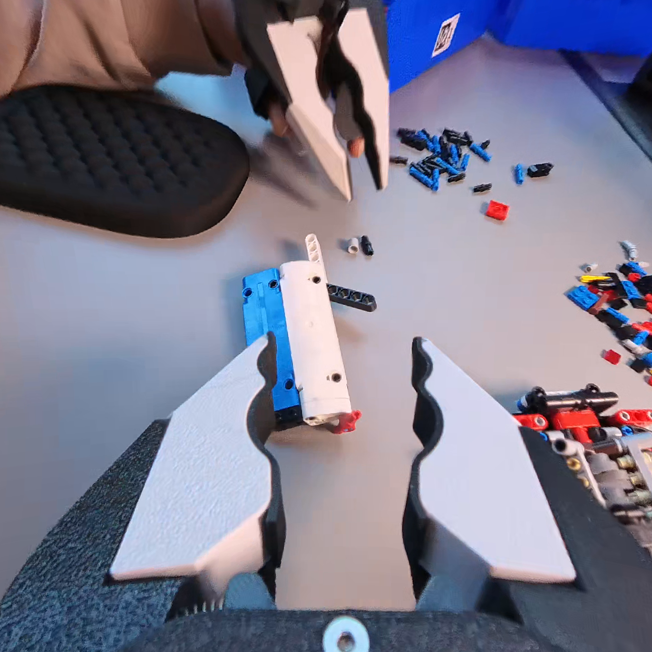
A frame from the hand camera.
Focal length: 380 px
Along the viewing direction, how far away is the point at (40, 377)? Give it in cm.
around 20.5 cm
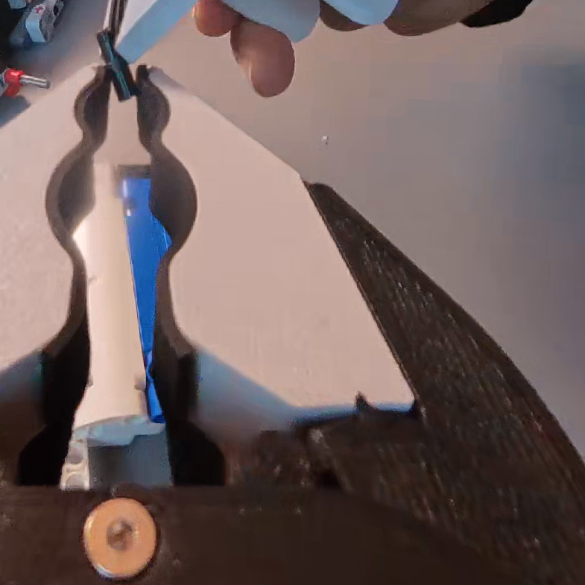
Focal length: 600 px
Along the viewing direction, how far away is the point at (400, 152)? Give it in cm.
around 24.0 cm
